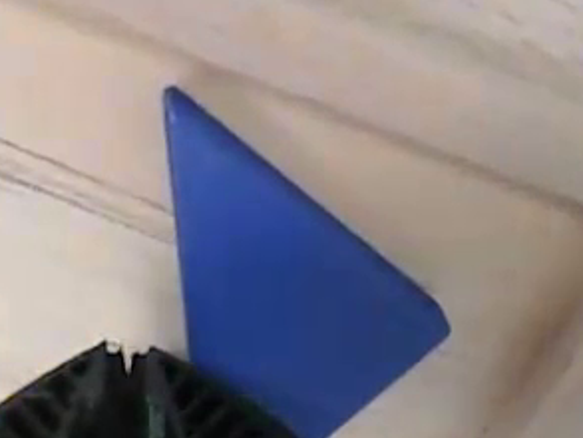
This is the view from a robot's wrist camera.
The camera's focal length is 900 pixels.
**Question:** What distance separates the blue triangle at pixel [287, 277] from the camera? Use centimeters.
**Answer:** Close to 12.0cm.

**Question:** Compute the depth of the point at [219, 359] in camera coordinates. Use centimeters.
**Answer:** About 12.4cm from the camera.

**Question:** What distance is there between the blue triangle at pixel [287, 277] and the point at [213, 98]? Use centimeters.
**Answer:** The distance is about 2.5cm.

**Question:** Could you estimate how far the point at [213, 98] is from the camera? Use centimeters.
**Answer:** About 11.4cm from the camera.

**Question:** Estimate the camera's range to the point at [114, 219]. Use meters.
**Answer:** Estimated at 0.119m.

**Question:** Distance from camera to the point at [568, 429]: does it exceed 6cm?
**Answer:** Yes.

